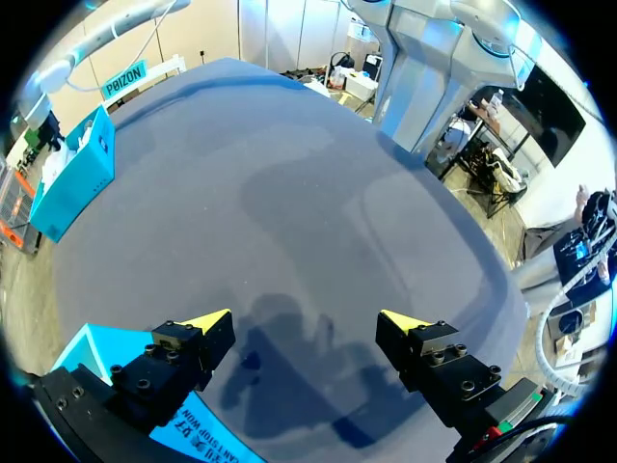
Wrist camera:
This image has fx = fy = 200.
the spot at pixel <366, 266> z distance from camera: 0.300 meters
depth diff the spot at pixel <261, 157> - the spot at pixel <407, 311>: 0.102 meters
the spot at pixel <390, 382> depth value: 0.225 meters
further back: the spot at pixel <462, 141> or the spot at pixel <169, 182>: the spot at pixel <462, 141>
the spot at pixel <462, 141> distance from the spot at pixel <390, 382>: 1.648 meters
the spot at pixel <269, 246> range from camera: 0.300 meters
